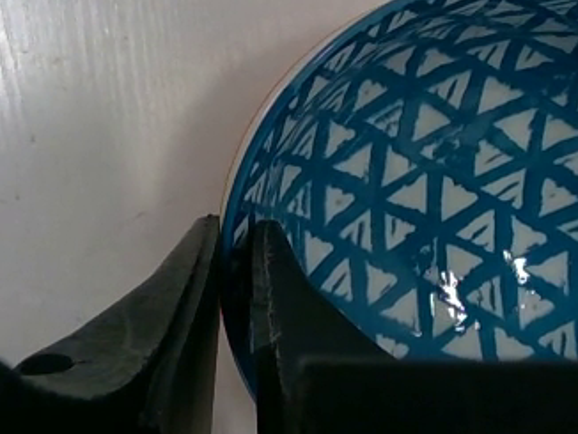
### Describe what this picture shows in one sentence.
A dark gripper has its two fingers on either side of the rim of a bowl with a blue and white triangle pattern, which sits on a pale surface.

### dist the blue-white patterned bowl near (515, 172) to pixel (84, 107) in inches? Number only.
4.8

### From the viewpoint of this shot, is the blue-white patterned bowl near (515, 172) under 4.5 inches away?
No

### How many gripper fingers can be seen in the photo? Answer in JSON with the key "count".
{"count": 2}

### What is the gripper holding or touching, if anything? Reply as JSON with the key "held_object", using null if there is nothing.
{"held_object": "rim of a blue and white patterned bowl"}

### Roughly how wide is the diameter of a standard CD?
About 12 centimetres

